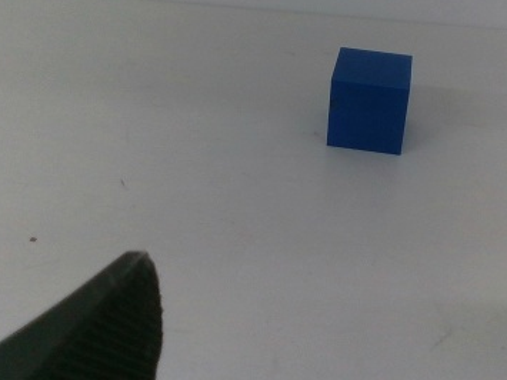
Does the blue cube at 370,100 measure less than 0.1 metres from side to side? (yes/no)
yes
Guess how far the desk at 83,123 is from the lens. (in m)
approximately 0.443 metres
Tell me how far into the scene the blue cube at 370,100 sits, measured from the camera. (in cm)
approximately 42.1 centimetres
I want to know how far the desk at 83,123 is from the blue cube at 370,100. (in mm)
approximately 197 millimetres
